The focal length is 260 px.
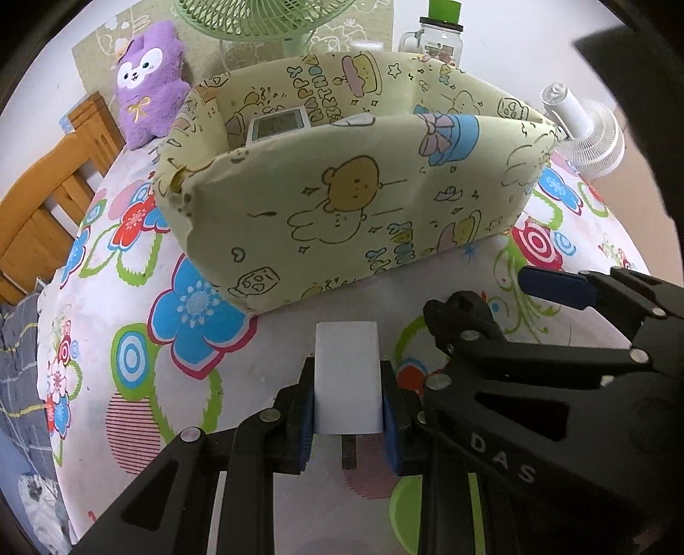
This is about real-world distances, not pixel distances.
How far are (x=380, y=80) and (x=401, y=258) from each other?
16.4 centimetres

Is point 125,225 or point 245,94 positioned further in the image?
point 125,225

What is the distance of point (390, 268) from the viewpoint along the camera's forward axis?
147mm

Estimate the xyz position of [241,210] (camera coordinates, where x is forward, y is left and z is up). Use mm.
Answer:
(72, 31, 27)

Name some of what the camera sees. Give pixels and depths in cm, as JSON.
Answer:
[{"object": "floral counter", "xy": [128, 299], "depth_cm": 15.3}, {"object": "yellow cartoon-print fabric bin", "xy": [342, 205], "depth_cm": 8.7}, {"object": "white block", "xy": [347, 378], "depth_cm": 9.5}]

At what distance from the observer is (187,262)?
165 mm

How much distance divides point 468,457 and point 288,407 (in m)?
0.057

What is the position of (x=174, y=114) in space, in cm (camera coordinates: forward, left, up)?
(26.2, 26.1, 28.3)

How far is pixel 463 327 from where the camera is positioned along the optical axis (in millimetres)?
96

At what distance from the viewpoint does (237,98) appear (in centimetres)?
14.1

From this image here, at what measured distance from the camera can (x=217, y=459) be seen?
60mm

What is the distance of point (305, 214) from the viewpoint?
0.085 metres

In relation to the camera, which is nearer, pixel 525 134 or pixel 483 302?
pixel 525 134

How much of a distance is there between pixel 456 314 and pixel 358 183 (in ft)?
0.218

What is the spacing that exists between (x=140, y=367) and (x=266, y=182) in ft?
0.495

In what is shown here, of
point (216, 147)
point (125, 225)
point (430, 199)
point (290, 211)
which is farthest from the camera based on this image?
point (125, 225)

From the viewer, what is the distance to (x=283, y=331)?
14.2 centimetres

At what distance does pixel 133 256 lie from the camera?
6.75 inches
